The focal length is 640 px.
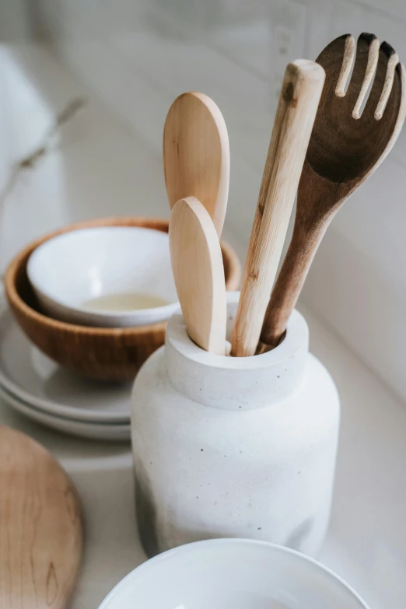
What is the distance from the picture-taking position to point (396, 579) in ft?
1.30

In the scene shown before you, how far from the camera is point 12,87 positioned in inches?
49.3

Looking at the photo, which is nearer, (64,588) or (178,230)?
(178,230)

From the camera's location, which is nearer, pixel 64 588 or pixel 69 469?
pixel 64 588

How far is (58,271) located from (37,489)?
205 mm

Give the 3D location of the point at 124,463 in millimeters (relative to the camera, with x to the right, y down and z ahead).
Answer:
(-59, 121, 483)

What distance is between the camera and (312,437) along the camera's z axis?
34cm

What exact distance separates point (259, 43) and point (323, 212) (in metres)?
0.42

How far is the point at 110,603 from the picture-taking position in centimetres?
31

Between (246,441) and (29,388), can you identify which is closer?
(246,441)

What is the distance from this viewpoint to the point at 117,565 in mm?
407

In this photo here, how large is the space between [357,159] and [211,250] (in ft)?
0.25

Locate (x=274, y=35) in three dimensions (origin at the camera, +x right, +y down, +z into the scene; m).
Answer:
(0.07, -0.26, 0.62)

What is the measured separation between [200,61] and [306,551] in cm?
63

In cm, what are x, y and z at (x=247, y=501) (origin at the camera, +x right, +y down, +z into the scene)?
(2, 11, 34)

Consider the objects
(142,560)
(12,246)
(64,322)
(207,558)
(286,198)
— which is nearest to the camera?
(286,198)

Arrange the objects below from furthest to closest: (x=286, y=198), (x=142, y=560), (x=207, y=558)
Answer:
1. (x=142, y=560)
2. (x=207, y=558)
3. (x=286, y=198)

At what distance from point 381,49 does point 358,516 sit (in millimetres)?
307

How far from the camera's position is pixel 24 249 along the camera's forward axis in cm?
56

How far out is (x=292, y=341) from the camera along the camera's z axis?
341mm

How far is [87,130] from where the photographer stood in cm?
112

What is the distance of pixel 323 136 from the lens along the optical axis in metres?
0.30

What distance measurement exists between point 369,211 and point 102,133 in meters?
0.70
